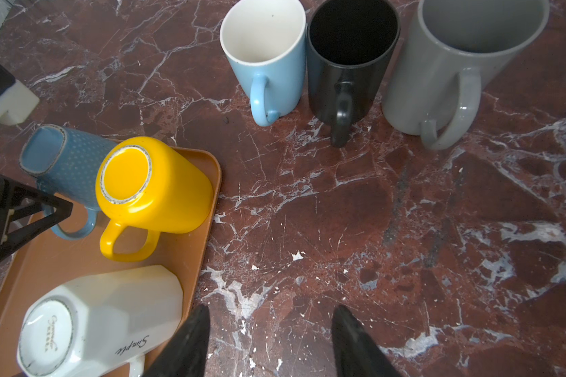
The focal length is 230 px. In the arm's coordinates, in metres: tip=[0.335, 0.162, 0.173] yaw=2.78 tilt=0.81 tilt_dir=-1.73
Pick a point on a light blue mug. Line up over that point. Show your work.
Light blue mug: at (62, 156)
Going straight down, the gripper lands at: (297, 284)
Gap right in the image: about -0.205 m
Gap up in the image: about 0.112 m
Image right, in the arm's axes = (cos(yaw), sin(yaw)) = (cos(2.78), sin(2.78)) = (-0.935, 0.354)
Image up, in the arm's axes = (-sin(yaw), cos(yaw)) = (-0.354, -0.935)
Move = gap right * image right + gap up * image up = -0.205 * (-0.935, 0.354) + 0.112 * (-0.354, -0.935) = (0.152, -0.177) m
Goal = tip + move = (0.335, 0.162) + (0.152, -0.177) = (0.487, -0.015) m
Length of the move = sqrt(0.152^2 + (-0.177)^2) = 0.233 m
Lined up to begin with (within 0.02 m)? 0.233 >= 0.02, so no
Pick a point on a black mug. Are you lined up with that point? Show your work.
Black mug: at (354, 29)
Going straight down, the gripper lands at: (297, 284)
Gap right in the image: about 0.078 m
Gap up in the image: about 0.238 m
Image right, in the arm's axes = (cos(yaw), sin(yaw)) = (cos(2.78), sin(2.78)) = (-0.935, 0.354)
Image up, in the arm's axes = (-sin(yaw), cos(yaw)) = (-0.354, -0.935)
Move = gap right * image right + gap up * image up = 0.078 * (-0.935, 0.354) + 0.238 * (-0.354, -0.935) = (-0.157, -0.195) m
Goal = tip + move = (0.335, 0.162) + (-0.157, -0.195) = (0.178, -0.033) m
Length of the move = sqrt((-0.157)^2 + (-0.195)^2) = 0.250 m
Lined up (within 0.02 m)? 0.250 >= 0.02, so no
